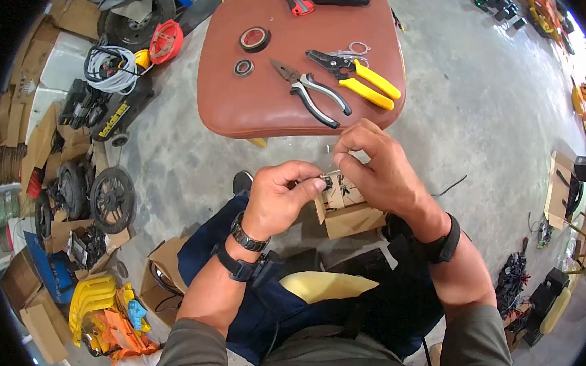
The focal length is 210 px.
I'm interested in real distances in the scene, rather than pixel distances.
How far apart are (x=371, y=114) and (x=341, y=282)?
44.1 centimetres

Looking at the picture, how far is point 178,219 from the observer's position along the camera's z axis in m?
0.92

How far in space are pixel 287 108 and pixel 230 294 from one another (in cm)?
30.3

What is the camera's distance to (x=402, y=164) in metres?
0.21

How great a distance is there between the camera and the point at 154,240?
3.196 ft

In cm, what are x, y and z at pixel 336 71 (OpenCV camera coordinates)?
(6.7, -17.7, 29.3)

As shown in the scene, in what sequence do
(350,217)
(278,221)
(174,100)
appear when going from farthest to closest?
(174,100), (350,217), (278,221)

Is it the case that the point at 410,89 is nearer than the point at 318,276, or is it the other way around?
the point at 318,276

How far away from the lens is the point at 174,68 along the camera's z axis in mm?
859

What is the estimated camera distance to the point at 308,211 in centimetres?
84.2

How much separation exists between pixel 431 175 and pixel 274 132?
2.224ft

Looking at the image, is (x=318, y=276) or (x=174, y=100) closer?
(x=318, y=276)

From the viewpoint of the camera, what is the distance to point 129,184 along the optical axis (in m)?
0.92

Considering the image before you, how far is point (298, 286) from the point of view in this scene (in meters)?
0.51

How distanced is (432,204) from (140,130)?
1.29 m

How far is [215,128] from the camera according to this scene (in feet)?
1.16

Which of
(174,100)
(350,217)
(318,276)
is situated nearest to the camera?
(318,276)

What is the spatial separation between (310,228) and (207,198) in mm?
460

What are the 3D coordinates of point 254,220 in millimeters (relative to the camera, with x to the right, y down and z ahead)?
(-50, 48, 263)

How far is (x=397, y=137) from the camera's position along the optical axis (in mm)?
701

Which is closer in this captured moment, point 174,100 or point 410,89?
point 410,89

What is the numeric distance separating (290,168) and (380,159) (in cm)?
10.8

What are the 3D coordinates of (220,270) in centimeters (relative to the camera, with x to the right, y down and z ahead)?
(-10.8, 12.7, 27.6)
